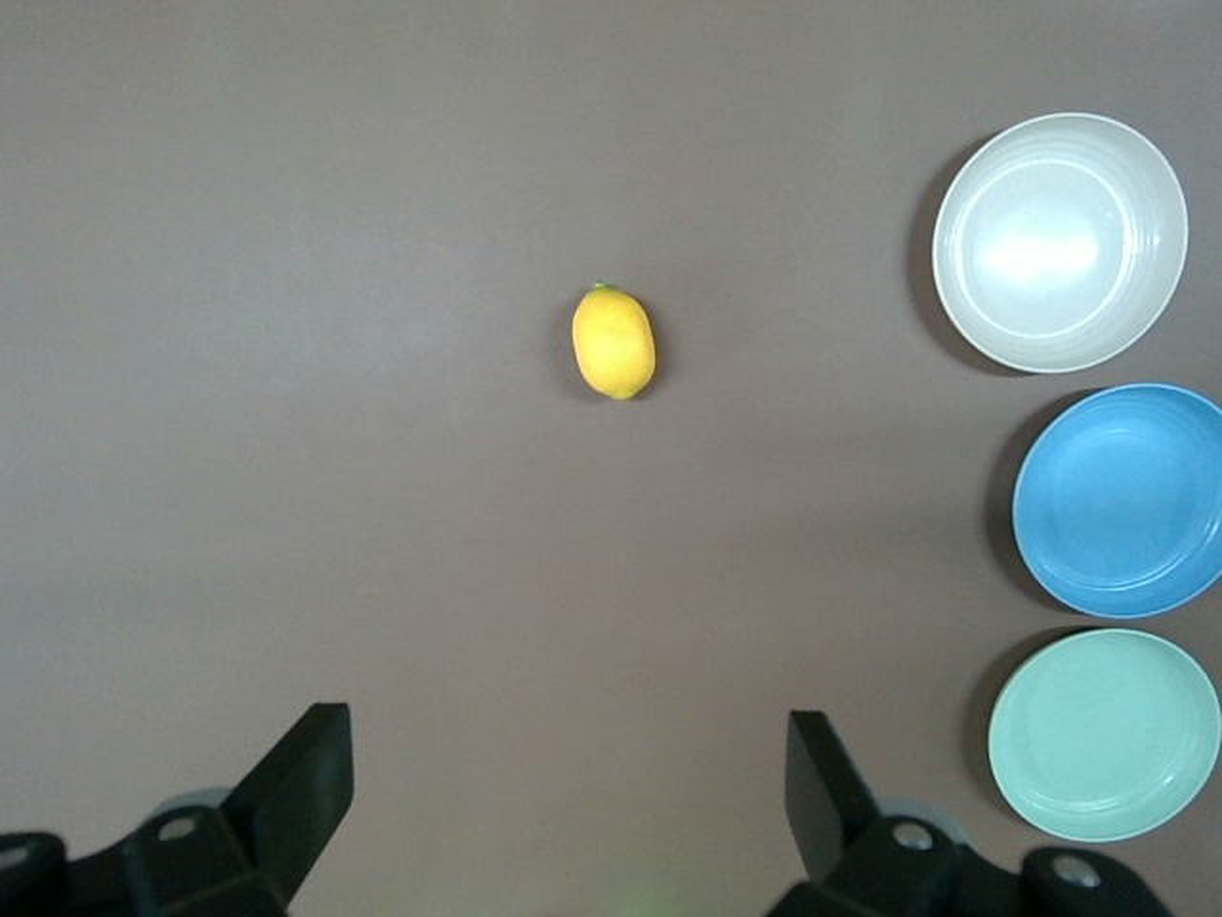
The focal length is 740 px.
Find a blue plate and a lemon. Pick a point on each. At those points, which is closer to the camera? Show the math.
Blue plate: pixel (1117, 491), depth ≈ 62.0 cm
Lemon: pixel (613, 339), depth ≈ 55.7 cm
Comparison: 55.7 < 62.0
Closer: lemon
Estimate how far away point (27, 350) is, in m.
0.629
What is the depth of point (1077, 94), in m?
0.581
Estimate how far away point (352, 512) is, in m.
0.645
